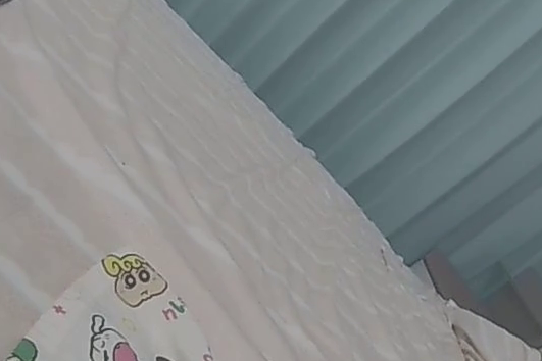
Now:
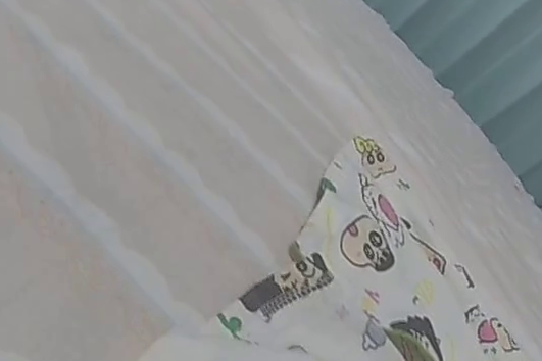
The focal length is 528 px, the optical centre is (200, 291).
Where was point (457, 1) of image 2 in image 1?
[324, 55]
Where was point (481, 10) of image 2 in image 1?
[349, 64]
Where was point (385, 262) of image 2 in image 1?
out of view
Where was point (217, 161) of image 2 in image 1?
out of view
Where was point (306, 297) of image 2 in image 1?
out of view
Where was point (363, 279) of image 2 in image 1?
out of view
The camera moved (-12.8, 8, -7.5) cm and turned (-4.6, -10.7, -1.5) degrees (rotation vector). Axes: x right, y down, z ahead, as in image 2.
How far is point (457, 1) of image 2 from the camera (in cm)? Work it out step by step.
Match in image 1: (324, 55)
Lens distortion: too large to triangulate
Estimated depth ≈ 129.8 cm
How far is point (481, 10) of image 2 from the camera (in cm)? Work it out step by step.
Match in image 1: (349, 64)
Lens distortion: too large to triangulate
Estimated depth ≈ 128.7 cm
